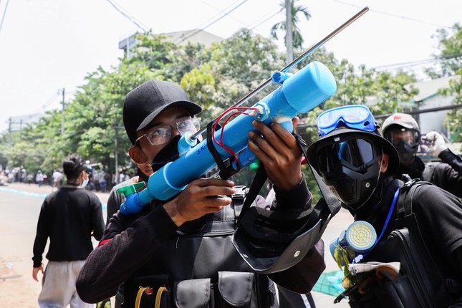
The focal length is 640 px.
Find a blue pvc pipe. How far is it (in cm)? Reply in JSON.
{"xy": [237, 133], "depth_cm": 162.6}
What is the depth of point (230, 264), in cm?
190.3
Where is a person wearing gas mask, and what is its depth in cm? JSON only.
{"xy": [431, 145], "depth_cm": 350.7}
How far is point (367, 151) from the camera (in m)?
2.135
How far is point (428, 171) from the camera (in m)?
3.344
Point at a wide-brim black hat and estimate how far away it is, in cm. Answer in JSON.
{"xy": [359, 133], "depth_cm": 210.9}
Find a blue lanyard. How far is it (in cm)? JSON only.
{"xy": [385, 225], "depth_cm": 205.2}
